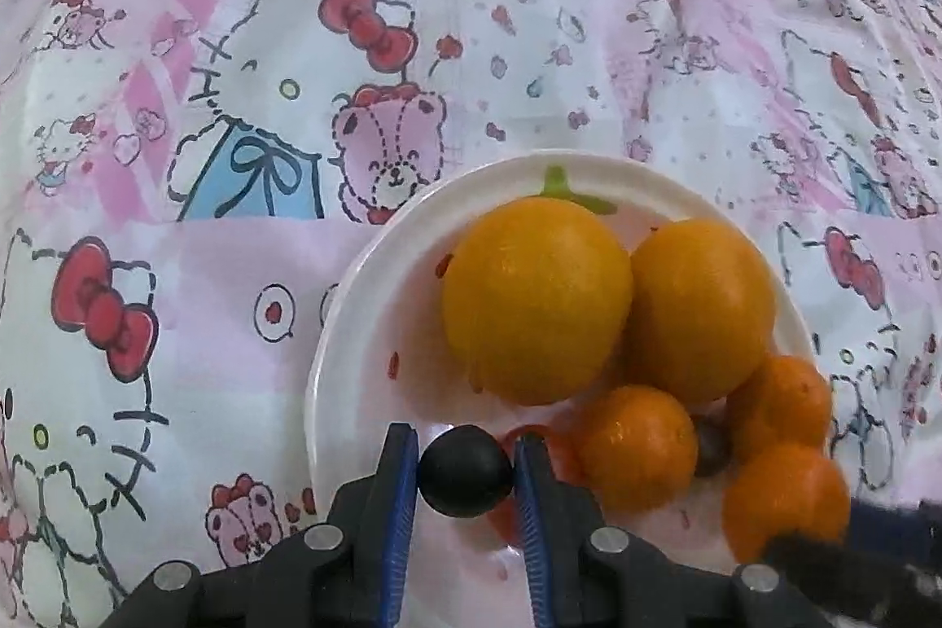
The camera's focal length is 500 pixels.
Set the gripper width for the small dark round fruit: how wide is it (centimetres)? Just the number. 2.3
Could you figure out which of the white plate and the small dark round fruit is farther away? white plate
